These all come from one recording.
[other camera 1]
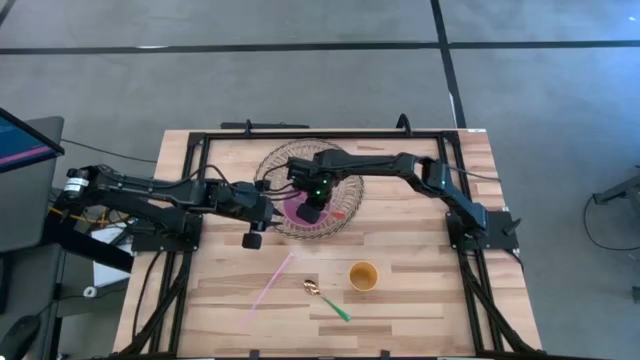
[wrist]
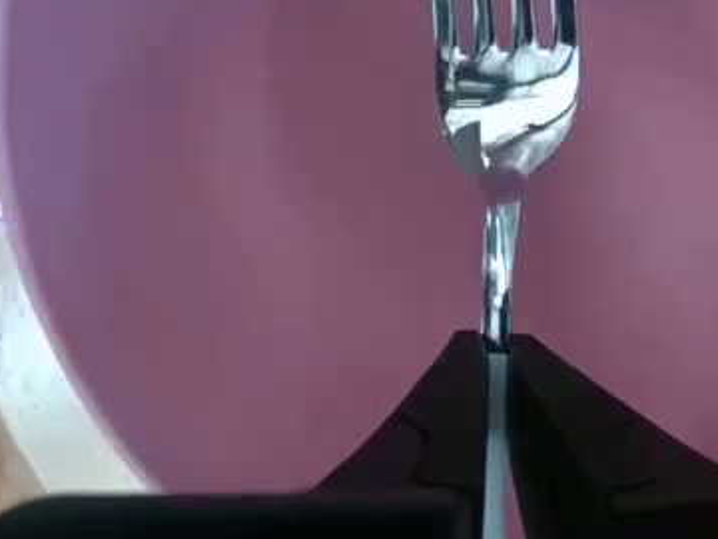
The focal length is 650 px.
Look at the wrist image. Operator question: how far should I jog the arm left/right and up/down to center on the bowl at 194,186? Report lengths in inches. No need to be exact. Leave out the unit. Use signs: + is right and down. [-2, -1]
